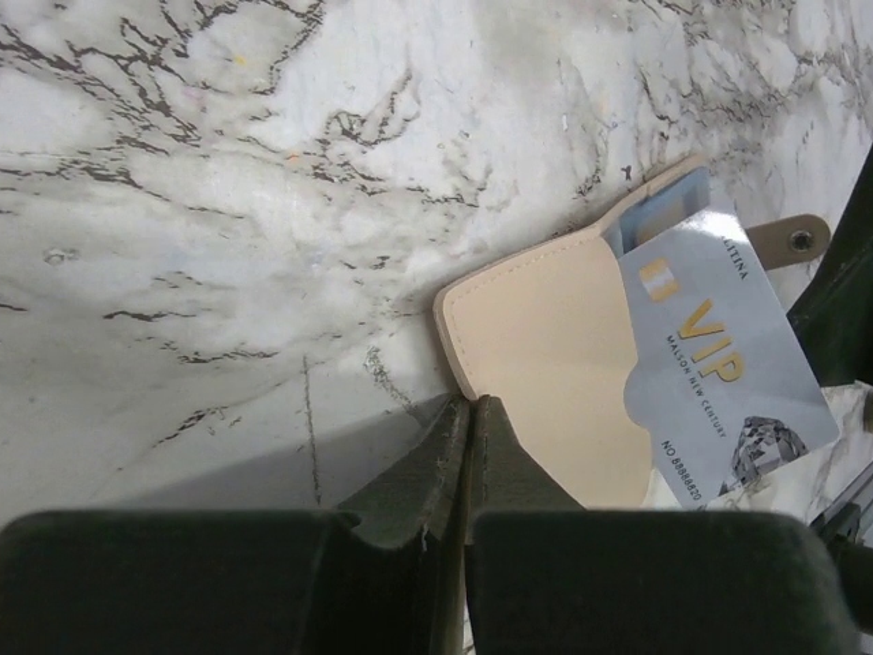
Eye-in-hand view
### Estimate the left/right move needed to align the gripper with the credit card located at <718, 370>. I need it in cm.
right: 7.1 cm

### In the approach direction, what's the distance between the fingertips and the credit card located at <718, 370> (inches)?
0.9 in

